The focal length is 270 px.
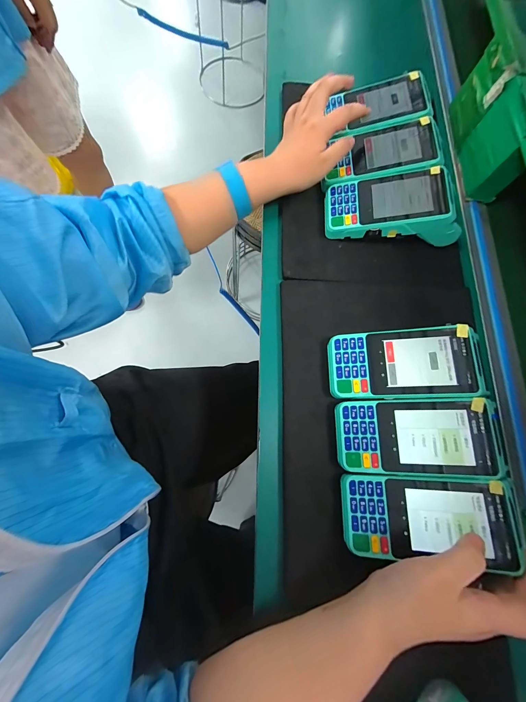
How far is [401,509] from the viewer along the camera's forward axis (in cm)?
26.6

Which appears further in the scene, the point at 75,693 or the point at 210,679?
the point at 210,679

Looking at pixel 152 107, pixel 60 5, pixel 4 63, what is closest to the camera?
pixel 4 63

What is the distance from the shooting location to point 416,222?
0.330 metres

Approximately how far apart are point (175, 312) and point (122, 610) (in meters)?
1.164

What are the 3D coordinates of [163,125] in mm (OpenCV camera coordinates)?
(-537, -1214, 1474)

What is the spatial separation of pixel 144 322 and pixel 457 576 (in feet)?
4.266

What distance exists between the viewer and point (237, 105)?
1.465 m

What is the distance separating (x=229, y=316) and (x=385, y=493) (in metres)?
1.081

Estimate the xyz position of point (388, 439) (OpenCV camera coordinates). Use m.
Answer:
(0.129, 0.091, 0.281)

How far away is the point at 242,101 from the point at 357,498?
1.913 m

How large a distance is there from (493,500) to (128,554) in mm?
322

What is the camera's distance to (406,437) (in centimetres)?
27.8

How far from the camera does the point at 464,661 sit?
0.370m

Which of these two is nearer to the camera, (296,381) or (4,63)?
(296,381)

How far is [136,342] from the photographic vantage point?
1.250 meters

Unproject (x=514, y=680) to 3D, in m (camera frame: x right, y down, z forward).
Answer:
(0.301, 0.394, 0.326)

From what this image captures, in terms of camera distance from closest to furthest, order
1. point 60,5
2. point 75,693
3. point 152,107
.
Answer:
point 75,693 → point 60,5 → point 152,107

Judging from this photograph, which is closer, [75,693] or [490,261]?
[75,693]

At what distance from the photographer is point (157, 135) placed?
59.14 inches

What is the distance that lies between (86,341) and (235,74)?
5.291 ft

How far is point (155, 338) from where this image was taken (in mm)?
1267

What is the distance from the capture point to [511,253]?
0.434 metres
